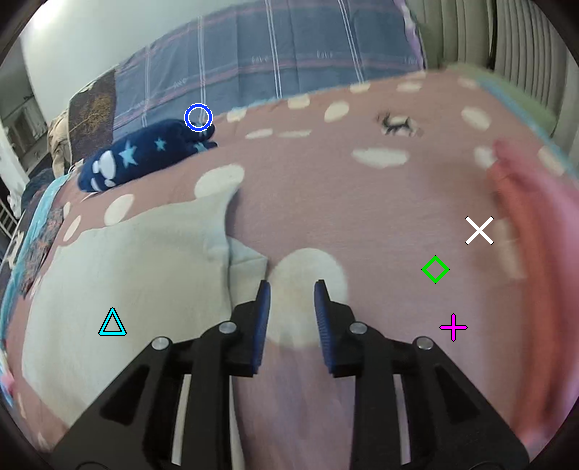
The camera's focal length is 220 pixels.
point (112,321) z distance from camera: 17 cm
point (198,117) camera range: 75 cm
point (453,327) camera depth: 10 cm
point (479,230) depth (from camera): 14 cm
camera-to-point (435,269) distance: 13 cm
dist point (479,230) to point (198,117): 92 cm
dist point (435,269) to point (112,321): 30 cm
